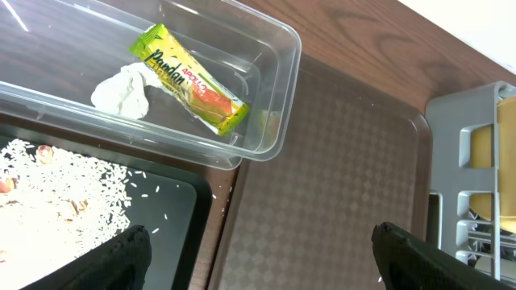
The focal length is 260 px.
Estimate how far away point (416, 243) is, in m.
0.07
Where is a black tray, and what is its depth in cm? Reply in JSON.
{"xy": [183, 201], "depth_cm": 28.8}
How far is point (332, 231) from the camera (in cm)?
34.9
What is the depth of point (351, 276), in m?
0.35
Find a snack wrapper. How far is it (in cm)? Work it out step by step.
Position in the image: (206, 99)
Edges: (142, 35), (235, 125)
Apparent span = √((235 − 142)² + (125 − 35)²) = 129 px
Real span ≈ 13.3 cm
Distance from the camera = focal length × real span ÷ apparent span = 260 × 13.3 ÷ 129 = 26.8 cm
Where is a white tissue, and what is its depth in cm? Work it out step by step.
Position in the image: (118, 97)
Edges: (112, 77), (147, 111)
Apparent span = √((147 − 112)² + (111 − 77)²) = 49 px
Real span ≈ 4.5 cm
Distance from the camera = focal length × real span ÷ apparent span = 260 × 4.5 ÷ 49 = 23.9 cm
